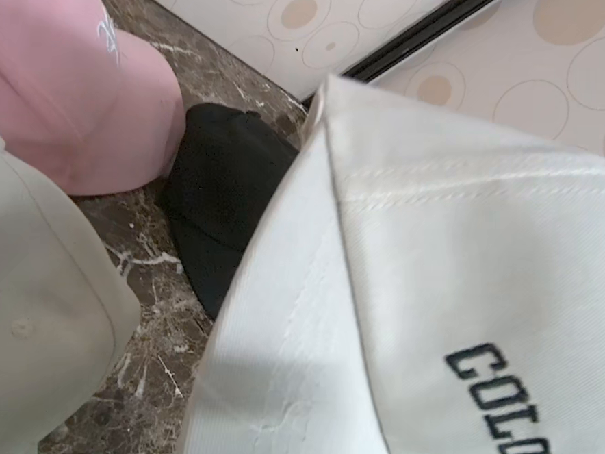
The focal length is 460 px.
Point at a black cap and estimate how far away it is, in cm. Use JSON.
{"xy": [231, 162], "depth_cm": 41.4}
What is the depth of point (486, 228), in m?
0.12
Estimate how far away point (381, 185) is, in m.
0.12
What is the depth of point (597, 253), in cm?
11.9
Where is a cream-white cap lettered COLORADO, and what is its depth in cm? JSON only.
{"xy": [473, 319], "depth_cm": 12.6}
